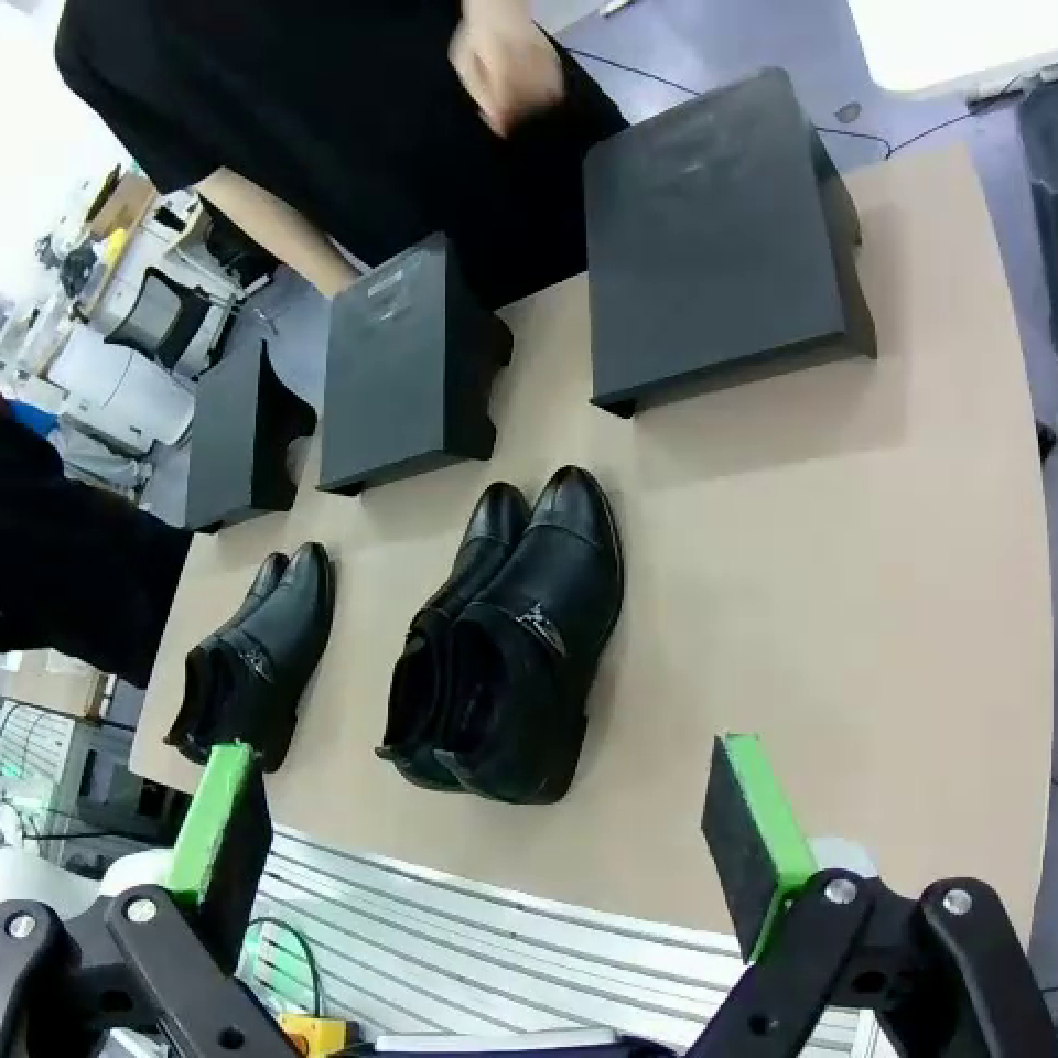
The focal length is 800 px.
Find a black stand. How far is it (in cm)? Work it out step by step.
Location: (252, 417)
Edge pixels: (245, 519), (263, 341)
Size in pixels = sqrt((263 - 245)^2 + (519 - 341)^2) = 179 px
Actual size ≈ 24.9 cm
Distance = focal length * actual size / size in pixels = 800 * 24.9 / 179 = 111.3 cm
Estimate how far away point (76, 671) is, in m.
2.001
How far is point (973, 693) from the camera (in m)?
0.383
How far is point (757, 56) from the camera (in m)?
1.949
